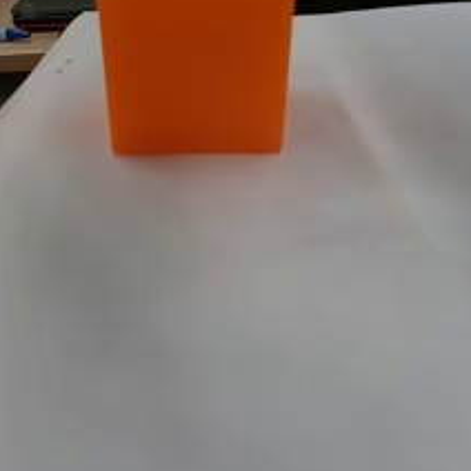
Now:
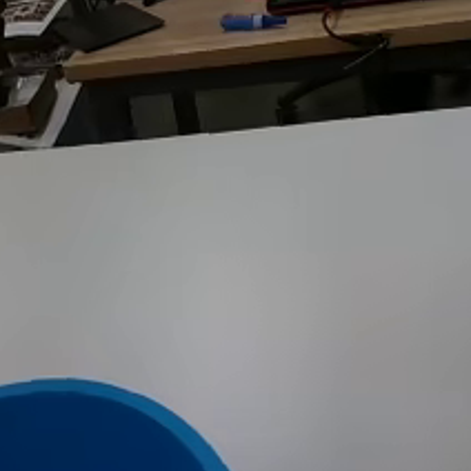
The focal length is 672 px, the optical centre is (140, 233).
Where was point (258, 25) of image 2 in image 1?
[3, 37]
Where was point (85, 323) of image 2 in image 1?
out of view
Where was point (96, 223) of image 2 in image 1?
out of view
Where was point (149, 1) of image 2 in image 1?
out of view
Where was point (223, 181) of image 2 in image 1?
out of view
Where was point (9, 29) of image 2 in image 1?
out of view
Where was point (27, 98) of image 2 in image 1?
out of view
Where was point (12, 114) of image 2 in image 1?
out of view
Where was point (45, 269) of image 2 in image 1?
out of view
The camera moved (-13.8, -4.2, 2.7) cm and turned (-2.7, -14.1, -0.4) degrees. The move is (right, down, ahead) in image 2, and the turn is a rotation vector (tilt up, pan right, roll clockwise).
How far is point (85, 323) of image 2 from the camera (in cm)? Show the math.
Match in image 1: out of view, so can't triangulate
Depth by eye ≈ 43.9 cm
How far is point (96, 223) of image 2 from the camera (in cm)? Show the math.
Match in image 1: out of view, so can't triangulate
Depth by eye ≈ 52.9 cm
